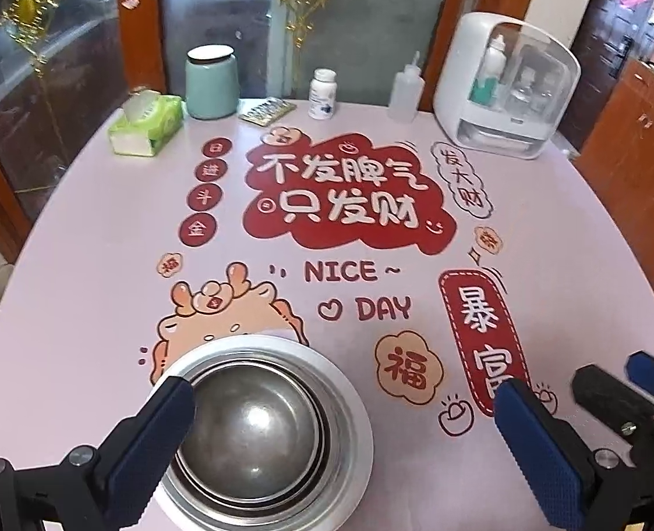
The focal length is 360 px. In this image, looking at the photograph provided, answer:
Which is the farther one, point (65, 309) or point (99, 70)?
point (99, 70)

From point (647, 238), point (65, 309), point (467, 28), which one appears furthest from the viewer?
point (647, 238)

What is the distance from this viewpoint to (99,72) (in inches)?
29.75

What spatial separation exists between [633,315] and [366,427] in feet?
1.782

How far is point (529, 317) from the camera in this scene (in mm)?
446

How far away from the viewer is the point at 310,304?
16.71 inches

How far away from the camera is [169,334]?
0.379 meters

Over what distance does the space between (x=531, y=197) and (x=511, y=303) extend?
298 millimetres

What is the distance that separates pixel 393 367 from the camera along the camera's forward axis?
0.384m

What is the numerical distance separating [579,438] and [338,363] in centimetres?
32.5

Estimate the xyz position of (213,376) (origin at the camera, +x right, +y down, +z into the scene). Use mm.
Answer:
(-90, 87, 264)

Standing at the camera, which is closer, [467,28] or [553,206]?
[467,28]

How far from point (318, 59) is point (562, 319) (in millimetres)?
706

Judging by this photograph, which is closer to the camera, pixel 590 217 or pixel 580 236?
pixel 580 236

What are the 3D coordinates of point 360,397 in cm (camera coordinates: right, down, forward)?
(3.4, 13.9, 35.9)

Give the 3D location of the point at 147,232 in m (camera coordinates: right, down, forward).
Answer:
(-0.257, -0.048, 0.467)

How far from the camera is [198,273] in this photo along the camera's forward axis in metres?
0.435

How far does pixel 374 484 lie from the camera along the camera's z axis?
303 millimetres

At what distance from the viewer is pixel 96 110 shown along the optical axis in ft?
2.679

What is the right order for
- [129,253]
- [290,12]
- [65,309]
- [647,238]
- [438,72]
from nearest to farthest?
[65,309]
[129,253]
[290,12]
[438,72]
[647,238]

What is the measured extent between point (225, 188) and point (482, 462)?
20.24 inches

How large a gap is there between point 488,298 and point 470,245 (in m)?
0.097

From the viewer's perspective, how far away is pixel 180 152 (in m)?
0.588
